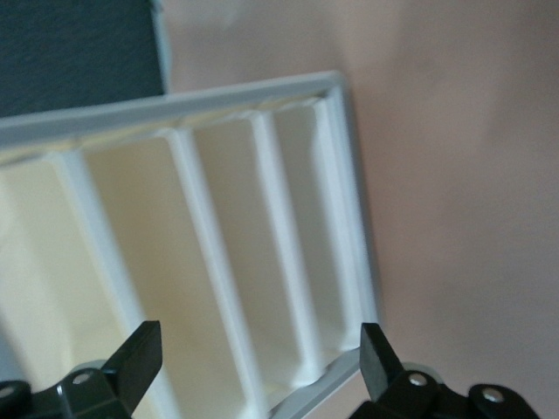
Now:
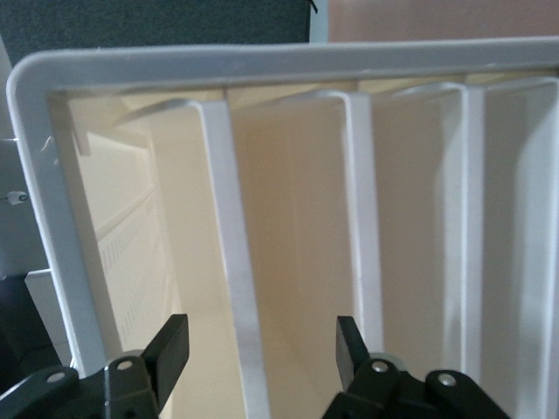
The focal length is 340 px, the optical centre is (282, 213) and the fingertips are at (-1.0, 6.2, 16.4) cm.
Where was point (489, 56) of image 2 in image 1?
[267, 91]
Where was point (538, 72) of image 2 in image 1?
[307, 96]
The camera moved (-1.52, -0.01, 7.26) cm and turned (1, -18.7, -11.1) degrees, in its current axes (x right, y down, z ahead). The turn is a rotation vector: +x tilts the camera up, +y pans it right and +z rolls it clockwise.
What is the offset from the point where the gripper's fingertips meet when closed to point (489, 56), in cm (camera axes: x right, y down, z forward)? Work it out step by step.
Same point in image 1: (267, 91)
Lens distortion: small
With the camera's turn undone = (267, 91) rotated by (-1, 18.7, 11.1) degrees = (405, 102)
Disparity in x = 405 - 489 = -84 px
Pixels from centre = 405 - 282 = 123 px
Depth = (focal length × move right - pixels from centre × move ahead) / disparity = (340 × (-1.52) - 123 × 7.26) / (-84) = (-516.8 - 892.98) / (-84) = -1409.78 / (-84) = 16.8 cm
Right of the camera ≈ 10.4 cm
Down from the camera ≈ -7.9 cm
From the fingertips = (right, down, depth) - fingertips = (10.4, -7.9, 16.8) - (-1.0, 6.2, 16.4) = (11.4, -14.1, 0.4) cm
Would the fingertips close on that exact spot? no
